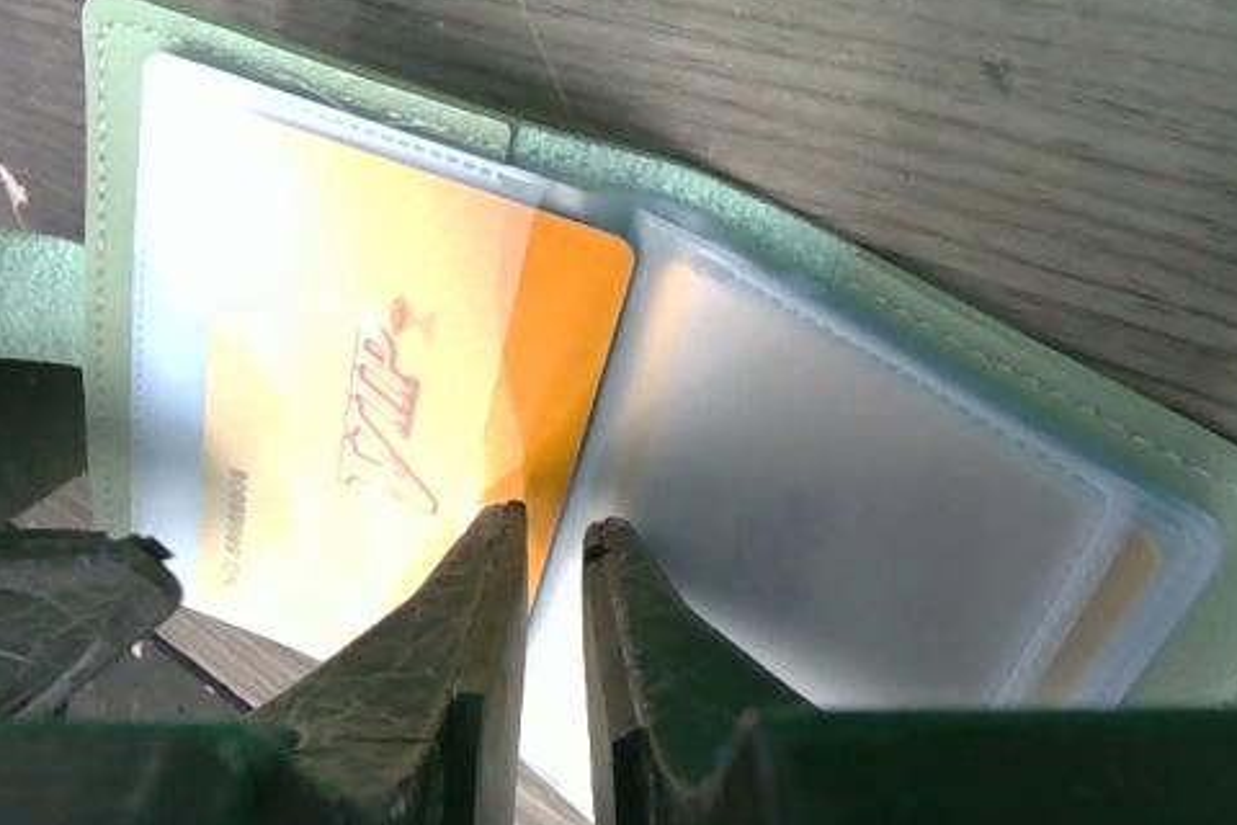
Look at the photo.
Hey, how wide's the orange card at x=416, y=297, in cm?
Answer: 5.5 centimeters
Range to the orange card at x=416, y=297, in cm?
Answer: 14.4 centimeters
